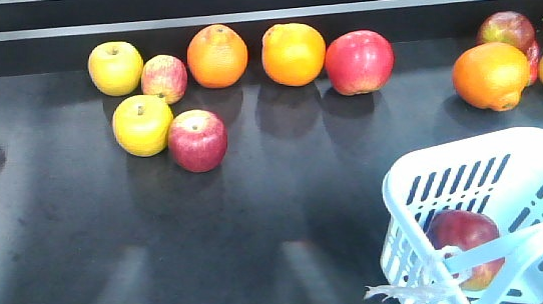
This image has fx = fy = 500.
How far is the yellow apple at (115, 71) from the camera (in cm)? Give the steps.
Physical size ~ 8.0 cm
Endpoints: (115, 41), (115, 95)
Apparent size = 95 - 41 = 54 px
Depth = focal length * physical size / apparent size = 500 * 8.0 / 54 = 74.1 cm
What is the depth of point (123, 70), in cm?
71.1
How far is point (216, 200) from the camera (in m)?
0.619
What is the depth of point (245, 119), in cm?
71.4
